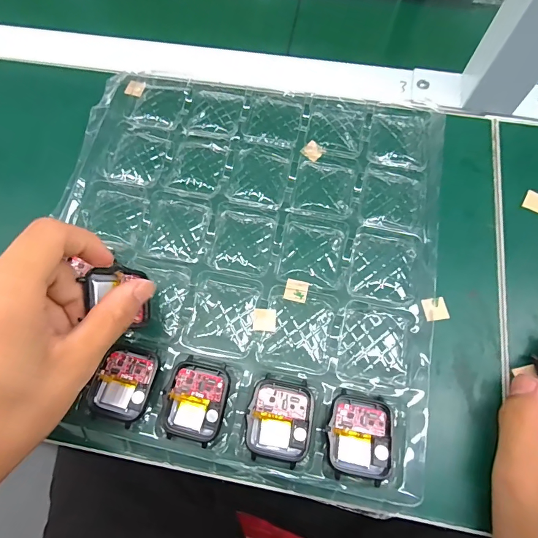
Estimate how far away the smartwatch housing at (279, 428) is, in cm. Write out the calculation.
Edge pixels: (288, 381), (269, 458)
Physical span ≈ 4.7 cm
Span in pixels = √((288 − 269)² + (458 − 381)²) = 79 px
Focal length ≈ 370 px
Depth = focal length × physical span ÷ span in pixels = 370 × 4.7 ÷ 79 = 22.0 cm
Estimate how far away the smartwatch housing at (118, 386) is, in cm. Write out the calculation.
Edge pixels: (139, 348), (108, 418)
Physical span ≈ 4.7 cm
Span in pixels = √((139 − 108)² + (418 − 348)²) = 77 px
Depth = focal length × physical span ÷ span in pixels = 370 × 4.7 ÷ 77 = 22.6 cm
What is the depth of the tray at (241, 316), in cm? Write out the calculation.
Edge pixels: (252, 90), (255, 486)
Physical span ≈ 27.9 cm
Span in pixels = √((255 − 252)² + (486 − 90)²) = 396 px
Depth = focal length × physical span ÷ span in pixels = 370 × 27.9 ÷ 396 = 26.1 cm
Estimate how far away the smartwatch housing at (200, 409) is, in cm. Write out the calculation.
Edge pixels: (206, 363), (186, 439)
Physical span ≈ 4.8 cm
Span in pixels = √((206 − 186)² + (439 − 363)²) = 79 px
Depth = focal length × physical span ÷ span in pixels = 370 × 4.8 ÷ 79 = 22.5 cm
